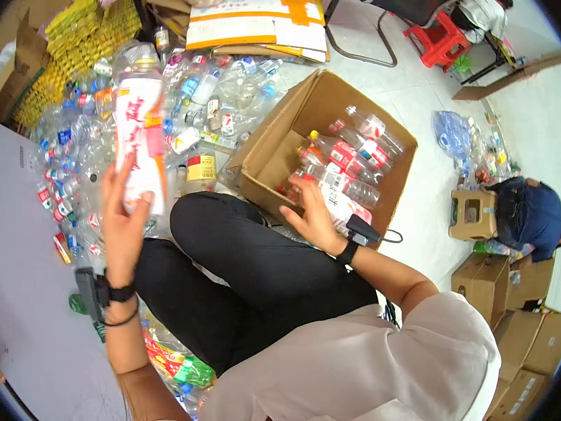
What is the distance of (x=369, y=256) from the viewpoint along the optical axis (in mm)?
366

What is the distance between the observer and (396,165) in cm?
57.2

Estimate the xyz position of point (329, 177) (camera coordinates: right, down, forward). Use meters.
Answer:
(0.130, -0.087, 0.562)

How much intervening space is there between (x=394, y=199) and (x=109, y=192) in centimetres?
58.8

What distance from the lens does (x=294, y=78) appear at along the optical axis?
0.922 metres

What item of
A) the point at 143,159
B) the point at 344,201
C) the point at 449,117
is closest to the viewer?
the point at 143,159

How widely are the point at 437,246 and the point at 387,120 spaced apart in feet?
3.152

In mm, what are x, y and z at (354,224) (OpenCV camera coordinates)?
(137, 27, 381)

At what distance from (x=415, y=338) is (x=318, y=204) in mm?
287

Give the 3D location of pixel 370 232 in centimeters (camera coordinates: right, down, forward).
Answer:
(16.4, 4.1, 37.0)

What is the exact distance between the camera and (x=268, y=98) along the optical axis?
0.834 metres

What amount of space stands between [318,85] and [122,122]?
0.545 meters

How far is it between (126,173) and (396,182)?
0.604m

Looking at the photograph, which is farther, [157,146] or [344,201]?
[344,201]

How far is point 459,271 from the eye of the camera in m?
1.073

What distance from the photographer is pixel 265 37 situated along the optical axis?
2.396 feet

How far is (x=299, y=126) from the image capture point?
0.800 meters

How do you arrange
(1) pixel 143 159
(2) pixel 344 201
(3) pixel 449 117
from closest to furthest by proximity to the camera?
(1) pixel 143 159 → (2) pixel 344 201 → (3) pixel 449 117

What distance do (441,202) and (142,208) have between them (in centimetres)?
141.0

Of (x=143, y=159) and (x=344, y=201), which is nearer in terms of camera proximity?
(x=143, y=159)

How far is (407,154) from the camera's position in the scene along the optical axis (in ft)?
1.763

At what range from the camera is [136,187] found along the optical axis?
0.231 meters

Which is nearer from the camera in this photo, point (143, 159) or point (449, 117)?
point (143, 159)
